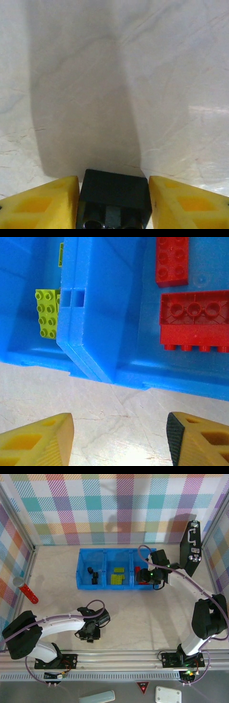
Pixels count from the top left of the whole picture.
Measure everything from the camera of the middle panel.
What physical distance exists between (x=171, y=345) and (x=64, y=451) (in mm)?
132

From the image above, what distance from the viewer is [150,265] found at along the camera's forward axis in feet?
0.691

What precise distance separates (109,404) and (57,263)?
21.0 centimetres

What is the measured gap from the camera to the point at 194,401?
198 mm

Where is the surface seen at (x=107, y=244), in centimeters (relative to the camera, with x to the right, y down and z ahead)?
(-0.5, -7.9, 13.8)

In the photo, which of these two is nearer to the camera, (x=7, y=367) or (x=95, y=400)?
(x=95, y=400)

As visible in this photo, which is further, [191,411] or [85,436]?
[85,436]

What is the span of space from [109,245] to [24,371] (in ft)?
0.801

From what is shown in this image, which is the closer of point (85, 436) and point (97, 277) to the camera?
point (97, 277)

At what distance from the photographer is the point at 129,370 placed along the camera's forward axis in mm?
173

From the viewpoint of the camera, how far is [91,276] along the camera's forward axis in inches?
4.89

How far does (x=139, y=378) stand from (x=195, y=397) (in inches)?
3.02

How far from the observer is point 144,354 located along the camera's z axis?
0.214m

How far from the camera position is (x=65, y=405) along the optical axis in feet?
0.884

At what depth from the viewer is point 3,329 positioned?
0.741 feet

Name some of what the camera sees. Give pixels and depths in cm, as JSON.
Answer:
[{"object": "lime-green brick", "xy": [47, 314], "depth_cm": 23.7}]

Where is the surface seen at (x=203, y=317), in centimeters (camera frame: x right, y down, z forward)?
(8.3, -3.1, 17.3)

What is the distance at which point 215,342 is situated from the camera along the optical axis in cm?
15.8
